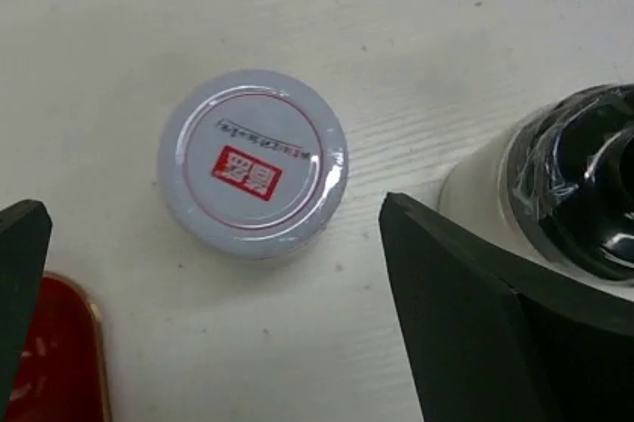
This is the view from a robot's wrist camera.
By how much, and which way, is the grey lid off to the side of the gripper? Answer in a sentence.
The left/right displacement of the grey lid relative to the tool tip is 11 millimeters right.
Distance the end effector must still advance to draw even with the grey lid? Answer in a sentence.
Looking down the gripper's axis, the fingertips are behind the grey lid by 34 millimeters.
